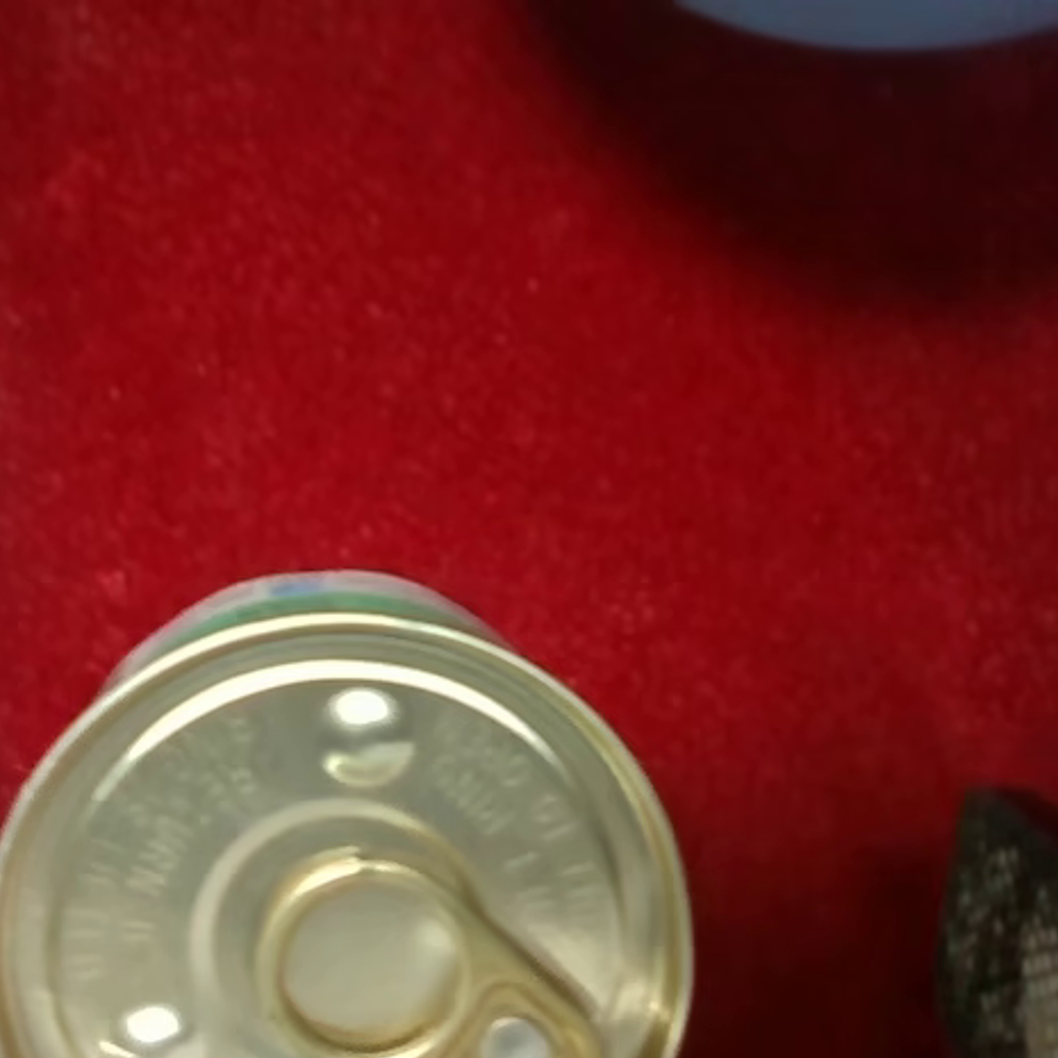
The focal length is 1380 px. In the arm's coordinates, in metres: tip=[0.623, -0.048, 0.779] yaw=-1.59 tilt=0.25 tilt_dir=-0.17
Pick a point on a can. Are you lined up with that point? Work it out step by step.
Can: pixel (333, 852)
Spot straight below the gripper: (405, 852)
Gap right in the image: about -0.007 m
Gap up in the image: about 0.000 m
Image right, in the arm's axes = (cos(yaw), sin(yaw)) = (cos(-1.59), sin(-1.59)) = (-0.019, -1.000)
Image up, in the arm's axes = (-sin(yaw), cos(yaw)) = (1.000, -0.019)
Move = gap right * image right + gap up * image up = -0.007 * (-0.019, -1.000) + 0.000 * (1.000, -0.019) = (0.000, 0.007) m
New position = tip + move = (0.623, -0.048) + (0.000, 0.007) = (0.623, -0.041) m
Length of the move = sqrt(0.000^2 + 0.007^2) = 0.007 m
Lined up (within 0.02 m)? 0.007 < 0.02, so yes
